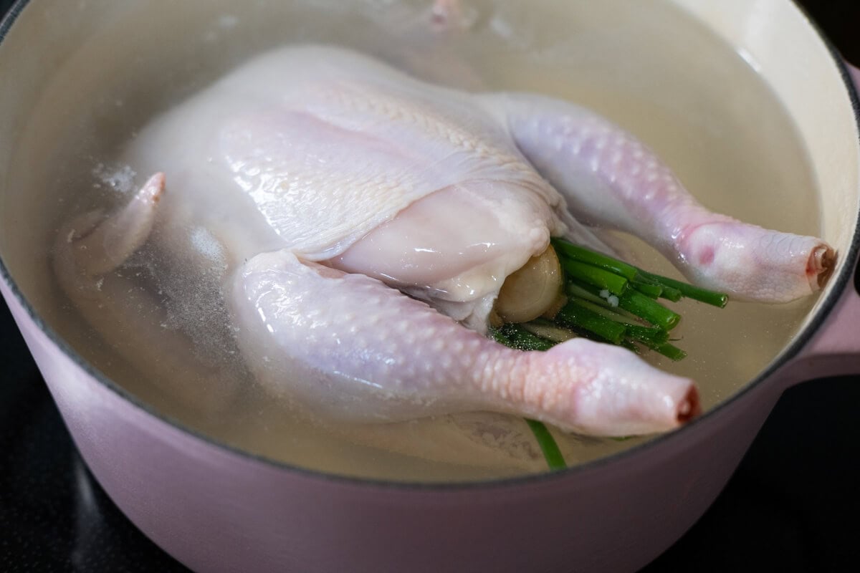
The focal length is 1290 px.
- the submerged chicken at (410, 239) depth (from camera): 40 cm
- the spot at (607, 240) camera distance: 43 cm
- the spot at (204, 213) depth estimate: 43 cm
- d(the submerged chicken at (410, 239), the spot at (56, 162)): 13 cm
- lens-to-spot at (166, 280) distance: 43 cm
